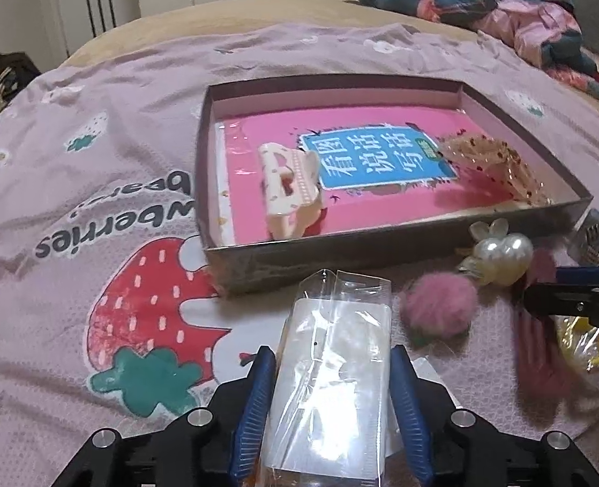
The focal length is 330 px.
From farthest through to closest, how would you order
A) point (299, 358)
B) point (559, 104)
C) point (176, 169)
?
point (559, 104) > point (176, 169) > point (299, 358)

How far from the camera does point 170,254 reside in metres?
0.20

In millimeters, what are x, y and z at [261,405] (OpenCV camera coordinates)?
(-12, 47, 88)

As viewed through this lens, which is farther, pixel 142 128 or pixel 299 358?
pixel 142 128

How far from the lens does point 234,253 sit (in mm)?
155

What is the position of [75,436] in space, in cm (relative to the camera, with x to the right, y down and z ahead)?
(-11.5, 9.1, 11.5)

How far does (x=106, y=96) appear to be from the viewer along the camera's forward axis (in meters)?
0.37

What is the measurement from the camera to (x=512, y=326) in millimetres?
159

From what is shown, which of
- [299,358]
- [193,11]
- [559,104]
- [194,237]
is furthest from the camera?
[193,11]

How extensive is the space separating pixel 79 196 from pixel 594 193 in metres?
0.51

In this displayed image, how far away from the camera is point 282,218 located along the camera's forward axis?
7.28 inches

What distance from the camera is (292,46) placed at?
46.7 cm

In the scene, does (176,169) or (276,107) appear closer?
(176,169)

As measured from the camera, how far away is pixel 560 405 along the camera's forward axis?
0.402 ft

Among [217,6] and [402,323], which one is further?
[217,6]

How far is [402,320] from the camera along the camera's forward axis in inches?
6.50

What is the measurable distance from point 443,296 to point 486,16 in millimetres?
1203

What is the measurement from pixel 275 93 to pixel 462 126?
0.21 m

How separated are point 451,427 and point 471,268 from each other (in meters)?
0.12

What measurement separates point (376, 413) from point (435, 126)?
0.31 m

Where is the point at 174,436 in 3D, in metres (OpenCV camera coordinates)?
(-0.031, 0.044, 0.064)

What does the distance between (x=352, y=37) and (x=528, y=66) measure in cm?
43.6

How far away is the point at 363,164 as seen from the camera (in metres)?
0.26
